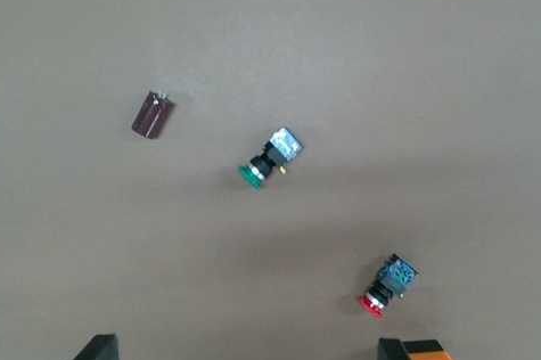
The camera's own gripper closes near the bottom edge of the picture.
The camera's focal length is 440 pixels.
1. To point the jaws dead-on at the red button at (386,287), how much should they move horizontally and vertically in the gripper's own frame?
right by 0.148m; down by 0.113m
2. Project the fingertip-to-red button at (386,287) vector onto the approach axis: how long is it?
0.381m
